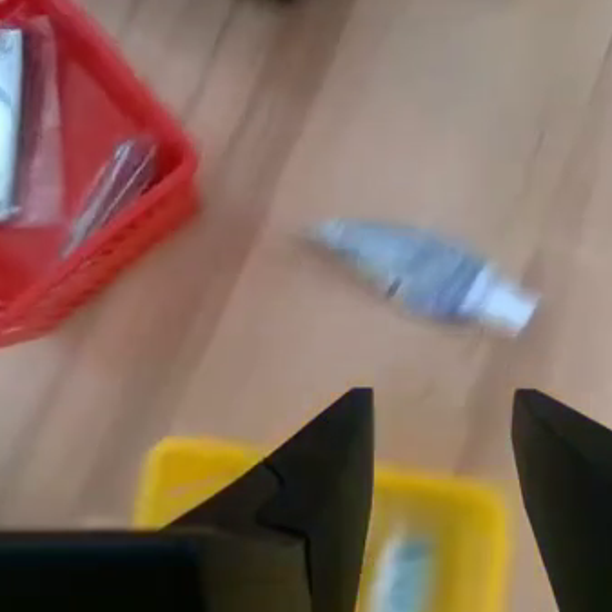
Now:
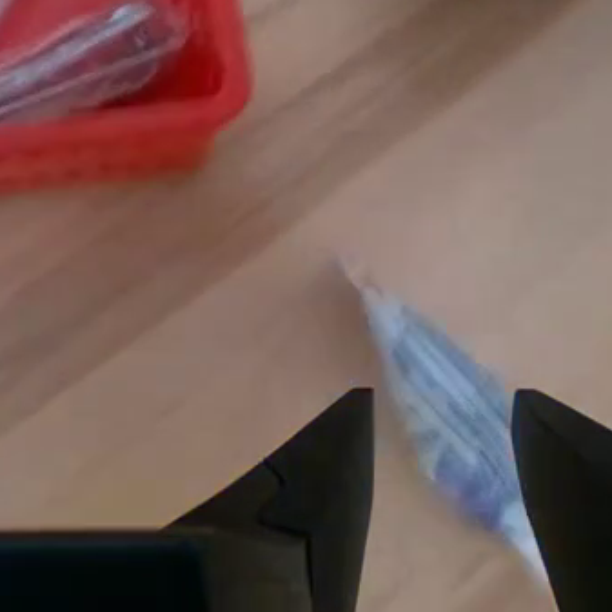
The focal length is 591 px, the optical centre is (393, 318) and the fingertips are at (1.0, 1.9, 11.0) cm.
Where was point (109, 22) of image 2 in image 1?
[116, 159]
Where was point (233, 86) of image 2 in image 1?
[188, 154]
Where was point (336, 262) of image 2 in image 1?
[306, 225]
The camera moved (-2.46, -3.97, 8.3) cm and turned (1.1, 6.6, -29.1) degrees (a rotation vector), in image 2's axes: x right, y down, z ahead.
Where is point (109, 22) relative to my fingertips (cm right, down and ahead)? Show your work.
Same point in image 1: (116, 159)
Lens distortion: small
Without the rotation = (116, 159) rotated by (-1.1, -6.6, 29.1) degrees = (151, 26)
Disparity in x = 151 - 109 = 42 px
Pixels from centre = 151 - 393 = -242 px
Depth = (focal length * move right - pixels from centre * move ahead) / disparity = (591 * (-2.46) - (-242) * 8.3) / 42 = (-1453.86 - (-2008.6)) / 42 = 554.74 / 42 = 13.2 cm
Right of the camera = (x - centre x) * depth / focal length = (109 - 393) * 13.2 / 591 = -6.3 cm
Down from the camera = (y - centre y) * depth / focal length = (22 - 318) * 13.2 / 591 = -6.6 cm
Offset = (right, down, depth) - fingertips = (-6.3, -6.6, 13.2) - (1.0, 1.9, 11.0) = (-7.3, -8.5, 2.2) cm
Between the fingers? no
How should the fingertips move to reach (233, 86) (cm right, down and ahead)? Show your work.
Same point in image 1: (188, 154)
Lens distortion: small
Without the rotation = (188, 154) rotated by (-1.1, -6.6, 29.1) degrees = (222, 61)
Disparity in y = 61 - 86 = -25 px
Pixels from centre = 61 - 318 = -257 px
Depth = (focal length * move down - pixels from centre * move ahead) / disparity = (591 * (-3.97) - (-257) * 8.3) / (-25) = (-2346.27 - (-2133.1)) / (-25) = -213.17 / (-25) = 8.5 cm
Right of the camera = (x - centre x) * depth / focal length = (233 - 393) * 8.5 / 591 = -2.3 cm
Down from the camera = (y - centre y) * depth / focal length = (86 - 318) * 8.5 / 591 = -3.3 cm
Offset = (right, down, depth) - fingertips = (-2.3, -3.3, 8.5) - (1.0, 1.9, 11.0) = (-3.3, -5.2, -2.5) cm
Between the fingers? no
